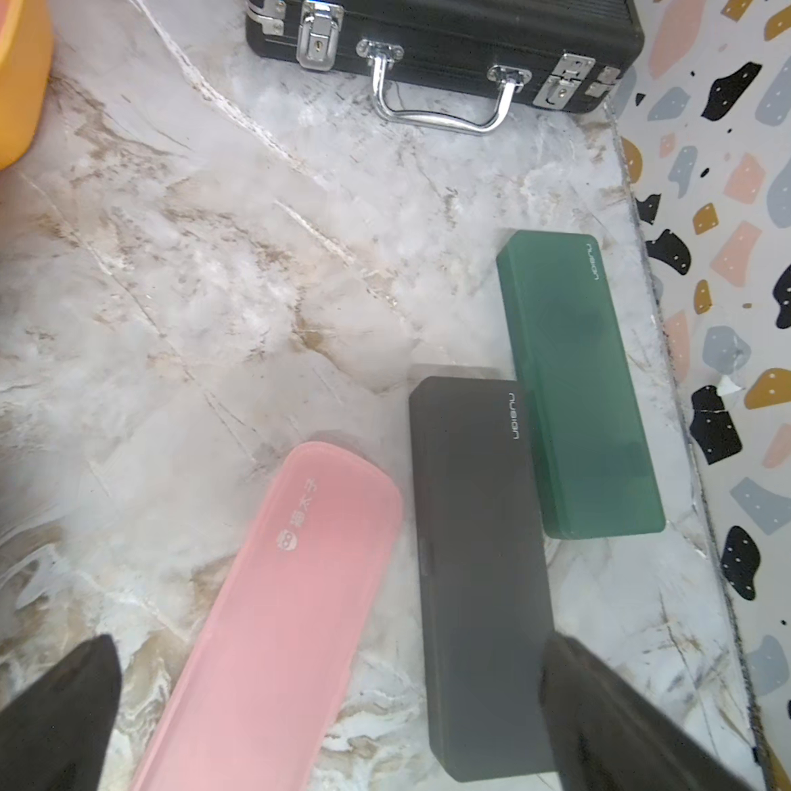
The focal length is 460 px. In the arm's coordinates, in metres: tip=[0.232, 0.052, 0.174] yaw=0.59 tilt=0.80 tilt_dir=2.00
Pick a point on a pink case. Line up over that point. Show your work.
Pink case: at (257, 697)
Going straight down, the gripper lands at: (286, 605)
Offset right in the picture ≈ -0.013 m
Offset up in the picture ≈ -0.039 m
Picture right, in the arm's axes = (cos(yaw), sin(yaw)) = (cos(0.59), sin(0.59)) = (0.831, 0.556)
Picture up, in the arm's axes = (-sin(yaw), cos(yaw)) = (-0.556, 0.831)
Move = offset right × picture right + offset up × picture up = -0.013 × (0.831, 0.556) + (-0.039) × (-0.556, 0.831) = (0.011, -0.040) m
New position = tip + move = (0.232, 0.052) + (0.011, -0.040) = (0.243, 0.012) m
Distance to move = √(0.011² + (-0.040)²) = 0.041 m
Lined up before the move (within 0.02 m)? 0.041 ≥ 0.02, so no
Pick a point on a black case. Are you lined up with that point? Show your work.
Black case: at (487, 607)
Going straight down, the gripper lands at: (286, 605)
Offset right in the picture ≈ 0.110 m
Offset up in the picture ≈ 0.000 m
Picture right, in the arm's axes = (cos(yaw), sin(yaw)) = (cos(0.59), sin(0.59)) = (0.831, 0.556)
Picture up, in the arm's axes = (-sin(yaw), cos(yaw)) = (-0.556, 0.831)
Move = offset right × picture right + offset up × picture up = 0.110 × (0.831, 0.556) + 0.000 × (-0.556, 0.831) = (0.091, 0.061) m
New position = tip + move = (0.232, 0.052) + (0.091, 0.061) = (0.323, 0.113) m
Distance to move = √(0.091² + 0.061²) = 0.110 m
Lined up (within 0.02 m)? 0.110 ≥ 0.02, so no
